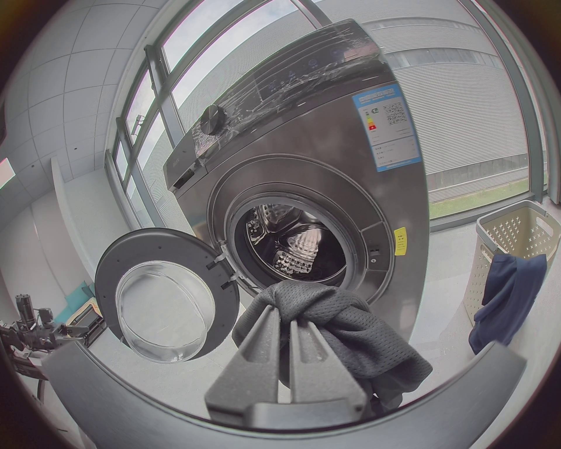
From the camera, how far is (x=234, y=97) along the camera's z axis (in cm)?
21.1

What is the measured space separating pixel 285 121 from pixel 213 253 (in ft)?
1.236

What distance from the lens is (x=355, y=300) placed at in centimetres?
7.6

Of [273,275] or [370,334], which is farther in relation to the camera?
[273,275]

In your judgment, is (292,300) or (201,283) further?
(201,283)

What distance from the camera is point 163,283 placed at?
0.314 metres

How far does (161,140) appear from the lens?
4.440 feet

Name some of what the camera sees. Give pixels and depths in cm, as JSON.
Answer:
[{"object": "garment", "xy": [345, 328], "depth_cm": 6.9}]

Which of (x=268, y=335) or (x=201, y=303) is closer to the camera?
(x=268, y=335)

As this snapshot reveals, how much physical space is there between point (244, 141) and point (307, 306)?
265 millimetres

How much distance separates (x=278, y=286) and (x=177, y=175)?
1.376ft

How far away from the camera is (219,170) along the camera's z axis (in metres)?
0.297

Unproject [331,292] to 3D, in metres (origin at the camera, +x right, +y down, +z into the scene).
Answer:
(0.028, 0.038, 0.079)

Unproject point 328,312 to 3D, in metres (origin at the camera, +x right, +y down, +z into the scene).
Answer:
(0.025, 0.047, 0.071)

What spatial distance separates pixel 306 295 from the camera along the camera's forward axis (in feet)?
0.253

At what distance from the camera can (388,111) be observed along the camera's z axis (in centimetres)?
14.2

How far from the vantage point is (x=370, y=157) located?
0.182m

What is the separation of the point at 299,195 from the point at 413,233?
0.665 ft
